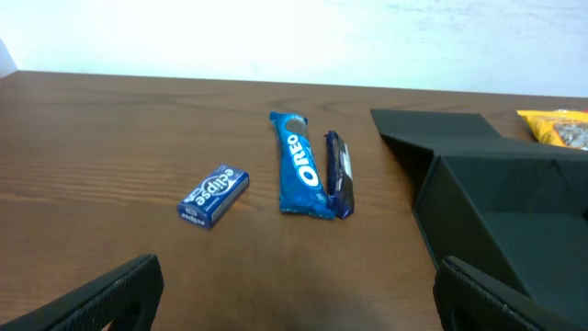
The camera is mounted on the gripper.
- If the small blue Eclipse gum packet near (207, 202) slides right in the image, does the sideways gap between it and the yellow snack packet near (558, 127) get smaller?
= yes
- Is it false that the yellow snack packet near (558, 127) is closer to the camera than the small blue Eclipse gum packet near (207, 202)?
= yes
- Which is horizontally closer to the left edge of the image, the yellow snack packet near (558, 127) or the small blue Eclipse gum packet near (207, 202)?
= the small blue Eclipse gum packet
- A helper must lay a rope straight from the camera to one object. Which requires the shortest rope, the blue Oreo packet near (303, 197) or the yellow snack packet near (558, 127)?
= the blue Oreo packet
- If this photo were flipped upside down, would the yellow snack packet near (558, 127) appear above the blue Oreo packet near (303, 197)?
= no
